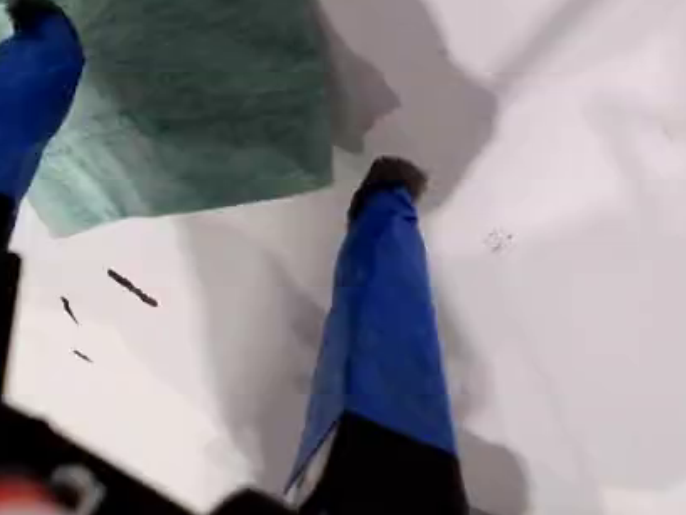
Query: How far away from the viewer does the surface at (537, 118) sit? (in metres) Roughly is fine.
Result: Roughly 0.16 m from the viewpoint.
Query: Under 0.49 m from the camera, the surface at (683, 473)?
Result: yes
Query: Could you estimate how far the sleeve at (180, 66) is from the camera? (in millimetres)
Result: Looks like 174 mm.
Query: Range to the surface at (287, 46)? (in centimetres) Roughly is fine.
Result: The depth is 17 cm.
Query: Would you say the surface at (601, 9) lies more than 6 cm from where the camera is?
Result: yes
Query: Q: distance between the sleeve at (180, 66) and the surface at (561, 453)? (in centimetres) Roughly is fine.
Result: Close to 14 cm.
